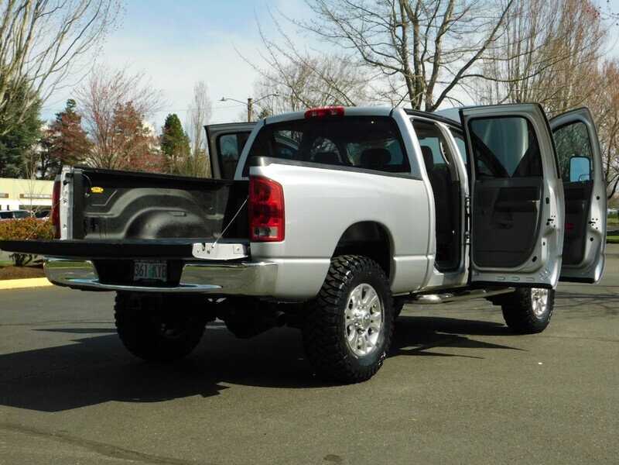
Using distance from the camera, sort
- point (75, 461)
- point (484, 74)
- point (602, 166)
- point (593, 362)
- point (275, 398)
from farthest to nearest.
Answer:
point (484, 74)
point (602, 166)
point (593, 362)
point (275, 398)
point (75, 461)

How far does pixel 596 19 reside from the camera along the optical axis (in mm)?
24000

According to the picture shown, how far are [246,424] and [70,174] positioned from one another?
2.22m

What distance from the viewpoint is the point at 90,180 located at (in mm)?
5617

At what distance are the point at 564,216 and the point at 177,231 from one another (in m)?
3.53

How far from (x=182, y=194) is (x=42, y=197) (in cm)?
3165

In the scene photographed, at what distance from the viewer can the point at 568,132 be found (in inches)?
310

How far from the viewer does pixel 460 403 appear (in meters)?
5.06

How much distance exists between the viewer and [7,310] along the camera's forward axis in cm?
1054

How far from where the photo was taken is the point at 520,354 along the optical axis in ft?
22.5

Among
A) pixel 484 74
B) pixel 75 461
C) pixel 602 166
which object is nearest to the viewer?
pixel 75 461

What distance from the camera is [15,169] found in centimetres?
6306

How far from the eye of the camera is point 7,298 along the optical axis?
12.2 m

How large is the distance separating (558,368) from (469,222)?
4.96 ft

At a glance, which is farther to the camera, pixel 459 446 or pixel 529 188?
pixel 529 188

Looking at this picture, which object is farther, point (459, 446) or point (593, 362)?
point (593, 362)

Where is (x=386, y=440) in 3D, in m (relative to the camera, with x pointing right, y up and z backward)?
(0.43, -1.15, -4.25)

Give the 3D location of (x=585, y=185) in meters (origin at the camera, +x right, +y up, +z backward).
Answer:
(2.74, 0.46, -7.64)

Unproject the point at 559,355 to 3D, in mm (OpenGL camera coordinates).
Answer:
(2205, -1080, -6777)

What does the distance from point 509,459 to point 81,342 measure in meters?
4.99

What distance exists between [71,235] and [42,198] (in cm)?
2985

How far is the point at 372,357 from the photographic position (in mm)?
5695

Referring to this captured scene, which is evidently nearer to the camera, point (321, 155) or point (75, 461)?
point (75, 461)
